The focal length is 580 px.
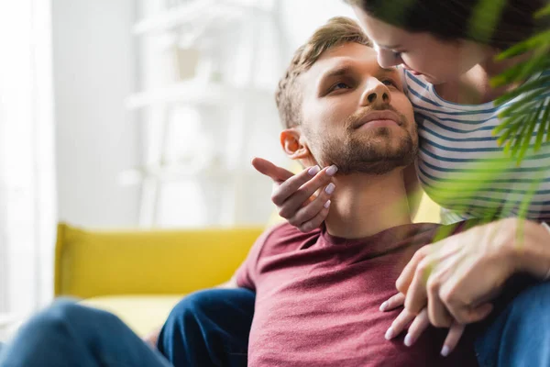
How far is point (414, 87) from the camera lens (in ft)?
3.20

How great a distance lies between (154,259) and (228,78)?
140 centimetres

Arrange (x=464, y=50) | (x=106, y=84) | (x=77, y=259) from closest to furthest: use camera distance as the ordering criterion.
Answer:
(x=464, y=50)
(x=77, y=259)
(x=106, y=84)

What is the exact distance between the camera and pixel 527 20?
21.2 inches

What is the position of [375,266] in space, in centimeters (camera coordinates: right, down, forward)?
(15, 12, 87)

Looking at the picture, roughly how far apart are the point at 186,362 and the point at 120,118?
252 cm

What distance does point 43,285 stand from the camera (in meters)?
2.89

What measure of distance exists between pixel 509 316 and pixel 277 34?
85.0 inches

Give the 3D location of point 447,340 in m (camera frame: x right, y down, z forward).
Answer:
(0.21, 0.19, 0.70)

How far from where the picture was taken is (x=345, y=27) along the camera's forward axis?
40.6 inches

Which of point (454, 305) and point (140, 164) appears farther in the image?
point (140, 164)

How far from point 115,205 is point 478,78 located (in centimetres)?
275

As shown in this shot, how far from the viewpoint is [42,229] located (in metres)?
2.91

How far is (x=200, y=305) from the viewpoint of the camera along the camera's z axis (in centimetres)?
103

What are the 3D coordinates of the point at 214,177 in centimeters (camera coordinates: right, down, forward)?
(-30, -3, 284)

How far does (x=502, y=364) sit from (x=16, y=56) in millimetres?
2721

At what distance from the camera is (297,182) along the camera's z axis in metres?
0.88

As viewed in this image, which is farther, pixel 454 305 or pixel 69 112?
pixel 69 112

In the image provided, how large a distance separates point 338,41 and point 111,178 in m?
2.49

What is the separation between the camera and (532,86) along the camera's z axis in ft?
1.20

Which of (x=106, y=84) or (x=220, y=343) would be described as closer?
(x=220, y=343)

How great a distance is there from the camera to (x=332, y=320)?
0.84 m

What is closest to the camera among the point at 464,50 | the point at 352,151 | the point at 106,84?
the point at 464,50
